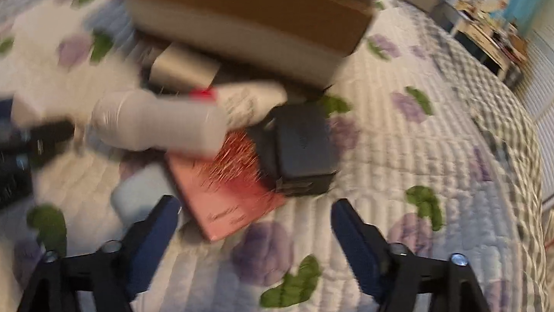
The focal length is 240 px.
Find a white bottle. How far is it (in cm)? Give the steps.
Location: (137, 121)
Endpoints: (154, 147), (163, 97)
Size in the image = √((163 - 154)² + (147 - 97)²) = 51 px
Real size ≈ 3.0 cm
Distance = focal length × real size / size in the image = 240 × 3.0 / 51 = 14.1 cm
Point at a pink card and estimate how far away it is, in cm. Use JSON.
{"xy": [222, 207], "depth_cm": 13.5}
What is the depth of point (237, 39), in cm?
16.8
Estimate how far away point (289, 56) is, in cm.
16.9
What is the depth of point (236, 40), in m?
0.170
